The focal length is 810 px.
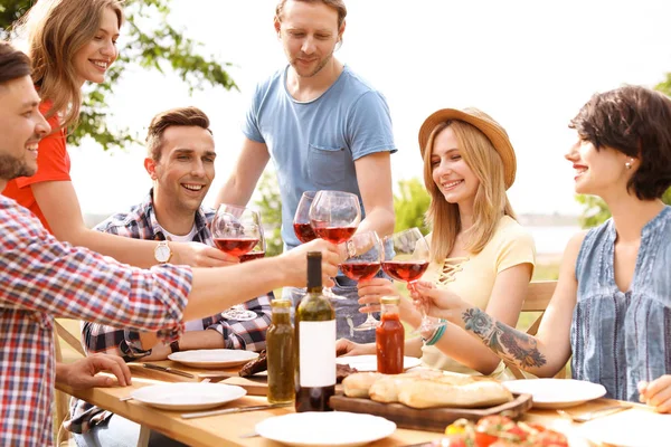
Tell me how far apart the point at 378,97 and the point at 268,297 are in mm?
1142

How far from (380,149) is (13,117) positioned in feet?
6.54

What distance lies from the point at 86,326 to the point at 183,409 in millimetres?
1134

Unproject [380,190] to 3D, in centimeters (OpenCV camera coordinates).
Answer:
(21, -15, 378)

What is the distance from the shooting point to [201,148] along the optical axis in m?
3.90

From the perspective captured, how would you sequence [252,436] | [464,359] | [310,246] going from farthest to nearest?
[464,359]
[310,246]
[252,436]

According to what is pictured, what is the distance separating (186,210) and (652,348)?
2.12 metres

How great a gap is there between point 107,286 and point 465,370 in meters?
1.66

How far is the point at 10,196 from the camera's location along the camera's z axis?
3021 millimetres

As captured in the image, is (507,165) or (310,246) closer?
(310,246)

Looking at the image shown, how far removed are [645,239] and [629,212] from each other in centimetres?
11

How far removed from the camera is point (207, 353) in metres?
2.99

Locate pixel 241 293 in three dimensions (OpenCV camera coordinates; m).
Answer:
(-0.24, 0.18, 2.09)

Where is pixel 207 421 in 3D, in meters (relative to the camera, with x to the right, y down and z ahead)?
(-0.32, 0.49, 2.01)

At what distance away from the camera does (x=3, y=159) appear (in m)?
2.06

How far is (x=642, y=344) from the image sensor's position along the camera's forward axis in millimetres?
2514

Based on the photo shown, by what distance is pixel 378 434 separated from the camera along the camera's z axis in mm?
1748

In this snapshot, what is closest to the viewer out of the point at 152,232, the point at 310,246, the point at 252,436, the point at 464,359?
the point at 252,436

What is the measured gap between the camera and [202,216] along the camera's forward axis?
12.5 ft

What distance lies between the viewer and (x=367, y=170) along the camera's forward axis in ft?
12.4

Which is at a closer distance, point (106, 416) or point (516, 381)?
point (516, 381)

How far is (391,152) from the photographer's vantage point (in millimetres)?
3887
